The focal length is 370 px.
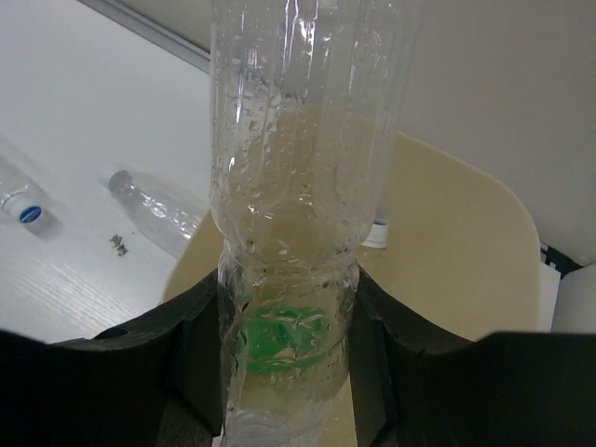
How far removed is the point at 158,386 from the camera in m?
0.07

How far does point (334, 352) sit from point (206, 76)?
0.59 m

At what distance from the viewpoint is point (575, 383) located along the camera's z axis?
0.100ft

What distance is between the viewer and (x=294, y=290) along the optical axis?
114 millimetres

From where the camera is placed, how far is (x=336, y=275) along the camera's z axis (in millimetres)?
118

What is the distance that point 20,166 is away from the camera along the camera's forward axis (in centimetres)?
47.8

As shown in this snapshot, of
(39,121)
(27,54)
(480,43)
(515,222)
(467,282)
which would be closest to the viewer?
(515,222)

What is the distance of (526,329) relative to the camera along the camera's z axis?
0.22 m

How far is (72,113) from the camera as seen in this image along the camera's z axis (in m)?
0.53

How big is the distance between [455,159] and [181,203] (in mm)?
363

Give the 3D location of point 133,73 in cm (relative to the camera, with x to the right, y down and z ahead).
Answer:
(-27.8, -23.8, 58.4)

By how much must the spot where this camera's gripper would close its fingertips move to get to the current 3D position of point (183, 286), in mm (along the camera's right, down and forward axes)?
(-59, 16, 44)

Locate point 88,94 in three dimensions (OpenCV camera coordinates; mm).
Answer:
(-331, -192, 549)

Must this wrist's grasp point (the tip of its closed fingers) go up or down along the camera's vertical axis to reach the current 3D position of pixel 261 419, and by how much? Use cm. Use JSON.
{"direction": "down", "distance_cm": 4.7}

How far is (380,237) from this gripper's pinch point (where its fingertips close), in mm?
205

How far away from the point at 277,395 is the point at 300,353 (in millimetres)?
17

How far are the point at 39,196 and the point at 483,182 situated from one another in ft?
1.68

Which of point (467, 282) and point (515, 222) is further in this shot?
point (467, 282)

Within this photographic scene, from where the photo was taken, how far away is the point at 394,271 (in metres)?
0.34

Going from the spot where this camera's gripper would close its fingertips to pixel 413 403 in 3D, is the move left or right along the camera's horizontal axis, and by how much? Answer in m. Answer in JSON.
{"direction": "right", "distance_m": 0.023}

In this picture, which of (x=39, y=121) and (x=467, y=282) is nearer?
(x=467, y=282)

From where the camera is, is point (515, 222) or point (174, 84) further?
point (174, 84)

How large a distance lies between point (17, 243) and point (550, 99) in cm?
65.2

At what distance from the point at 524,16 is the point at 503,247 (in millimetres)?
263

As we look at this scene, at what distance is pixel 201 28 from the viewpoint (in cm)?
61.7

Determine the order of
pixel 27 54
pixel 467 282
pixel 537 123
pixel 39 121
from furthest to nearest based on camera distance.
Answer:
1. pixel 27 54
2. pixel 39 121
3. pixel 537 123
4. pixel 467 282

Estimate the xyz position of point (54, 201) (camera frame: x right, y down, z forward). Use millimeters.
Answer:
(-324, -25, 465)
